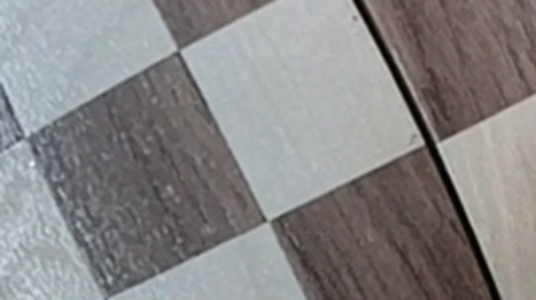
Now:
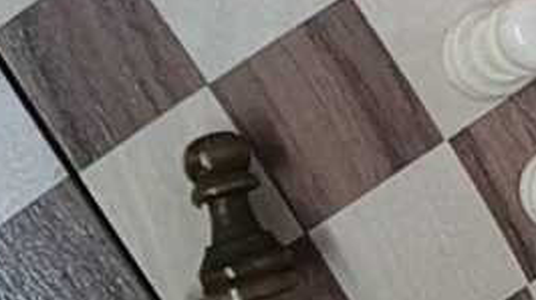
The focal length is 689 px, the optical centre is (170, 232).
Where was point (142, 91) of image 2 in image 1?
[514, 66]
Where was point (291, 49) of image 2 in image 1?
out of view
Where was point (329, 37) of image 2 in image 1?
out of view
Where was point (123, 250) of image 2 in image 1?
[470, 237]
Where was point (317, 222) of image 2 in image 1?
out of view
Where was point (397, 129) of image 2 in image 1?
out of view
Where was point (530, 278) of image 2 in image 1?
out of view
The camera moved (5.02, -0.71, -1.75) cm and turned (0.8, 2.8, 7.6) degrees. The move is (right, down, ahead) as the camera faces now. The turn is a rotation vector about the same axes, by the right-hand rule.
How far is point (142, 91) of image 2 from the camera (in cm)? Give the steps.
Match in image 1: (514, 66)
Lens distortion: too large to triangulate
Depth ≈ 11.7 cm
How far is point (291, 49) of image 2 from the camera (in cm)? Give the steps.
Match in image 1: out of view, so can't triangulate
Depth ≈ 11.4 cm
